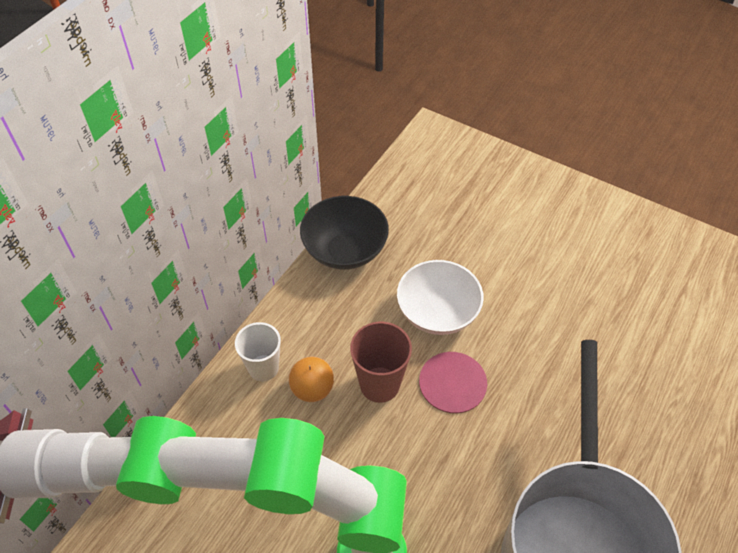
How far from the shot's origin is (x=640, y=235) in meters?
1.331

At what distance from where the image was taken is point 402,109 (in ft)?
8.525

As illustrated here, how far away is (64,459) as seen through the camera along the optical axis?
2.757ft

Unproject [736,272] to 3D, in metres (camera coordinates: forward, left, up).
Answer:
(1.284, -0.616, 0.007)

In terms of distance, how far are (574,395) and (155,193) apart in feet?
2.558

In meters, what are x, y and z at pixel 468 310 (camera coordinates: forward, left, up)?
(1.222, -0.158, -0.055)

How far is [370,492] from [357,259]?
1.767 feet

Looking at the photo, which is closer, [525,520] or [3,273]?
[525,520]

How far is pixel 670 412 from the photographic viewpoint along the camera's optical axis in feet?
3.725

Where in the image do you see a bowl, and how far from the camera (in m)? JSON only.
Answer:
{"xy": [439, 297], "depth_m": 1.249}

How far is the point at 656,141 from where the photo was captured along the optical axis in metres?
2.511

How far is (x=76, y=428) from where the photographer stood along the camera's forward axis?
56.84 inches

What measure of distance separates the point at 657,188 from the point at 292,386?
66.49 inches

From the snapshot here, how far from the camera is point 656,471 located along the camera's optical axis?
1082 mm

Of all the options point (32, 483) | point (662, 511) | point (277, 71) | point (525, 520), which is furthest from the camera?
point (277, 71)

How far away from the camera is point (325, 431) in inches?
43.94

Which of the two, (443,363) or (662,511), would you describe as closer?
(662,511)

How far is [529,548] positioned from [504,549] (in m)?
0.057
